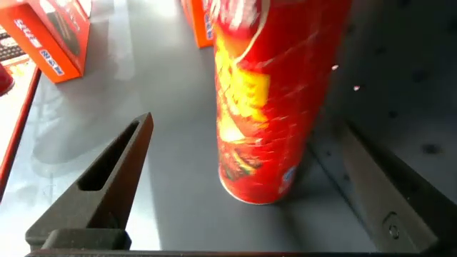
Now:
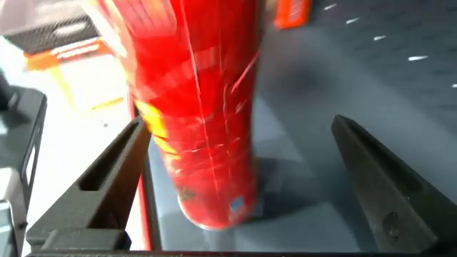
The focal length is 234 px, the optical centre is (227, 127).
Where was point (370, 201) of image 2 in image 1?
on the gripper
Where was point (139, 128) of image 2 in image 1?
on the gripper
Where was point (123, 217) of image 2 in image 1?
on the gripper
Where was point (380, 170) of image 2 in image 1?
on the gripper
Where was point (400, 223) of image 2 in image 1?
on the gripper
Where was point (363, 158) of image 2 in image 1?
on the gripper
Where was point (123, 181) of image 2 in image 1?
on the gripper
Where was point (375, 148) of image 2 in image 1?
on the gripper
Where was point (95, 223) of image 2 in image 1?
on the gripper
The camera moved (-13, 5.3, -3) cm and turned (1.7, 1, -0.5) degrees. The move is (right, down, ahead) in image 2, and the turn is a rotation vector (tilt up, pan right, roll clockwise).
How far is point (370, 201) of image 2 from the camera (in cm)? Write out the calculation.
In image 1: it moves with the camera, so can't triangulate
Estimated depth ≈ 9.1 cm
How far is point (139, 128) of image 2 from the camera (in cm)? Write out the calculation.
In image 1: it moves with the camera, so can't triangulate
Estimated depth ≈ 10.6 cm
